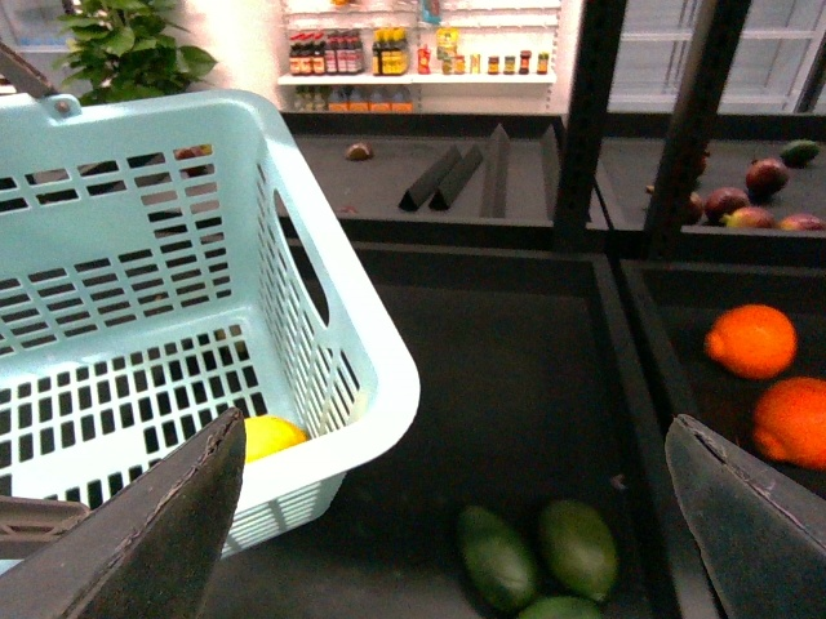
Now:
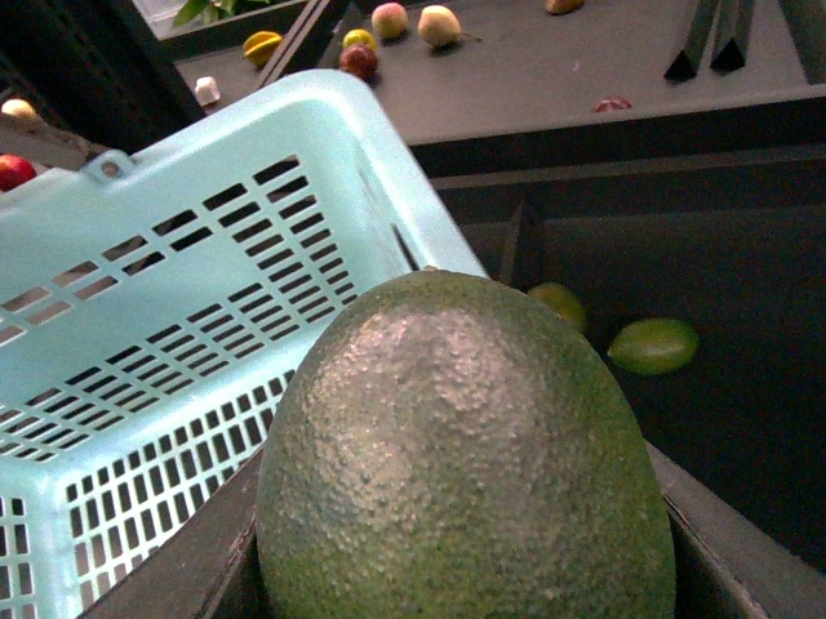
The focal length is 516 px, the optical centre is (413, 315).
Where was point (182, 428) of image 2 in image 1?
[29, 384]
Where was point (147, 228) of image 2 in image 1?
[73, 165]
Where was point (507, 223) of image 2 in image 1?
hidden
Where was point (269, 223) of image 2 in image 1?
[174, 196]
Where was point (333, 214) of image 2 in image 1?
[228, 205]
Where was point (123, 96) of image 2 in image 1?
hidden
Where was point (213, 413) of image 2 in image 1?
[65, 374]
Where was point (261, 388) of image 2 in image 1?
[123, 357]
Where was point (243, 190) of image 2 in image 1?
[162, 159]
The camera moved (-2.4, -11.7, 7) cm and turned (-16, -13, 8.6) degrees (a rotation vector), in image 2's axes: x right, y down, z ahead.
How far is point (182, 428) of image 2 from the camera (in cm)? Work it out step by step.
Same point in image 1: (29, 384)
Lens distortion: small
With the camera's turn undone = (29, 384) rotated by (16, 13, -8.6) degrees = (192, 281)
Disparity in y = 281 − 428 = -147 px
Pixels from centre = 281 − 315 = -34 px
Depth = (focal length × move down − pixels from centre × move ahead) ÷ disparity = (516 × (-11.7) − (-34) × 7) ÷ (-147) = (-6037.2 − (-238)) ÷ (-147) = -5799.2 ÷ (-147) = 39.5 cm
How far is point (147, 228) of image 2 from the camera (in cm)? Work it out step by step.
Same point in image 1: (73, 165)
Lens distortion: small
With the camera's turn undone = (73, 165) rotated by (16, 13, -8.6) degrees = (167, 68)
Disparity in y = 68 − 228 = -160 px
Pixels from centre = 68 − 315 = -247 px
Depth = (focal length × move down − pixels from centre × move ahead) ÷ disparity = (516 × (-11.7) − (-247) × 7) ÷ (-160) = (-6037.2 − (-1729)) ÷ (-160) = -4308.2 ÷ (-160) = 26.9 cm
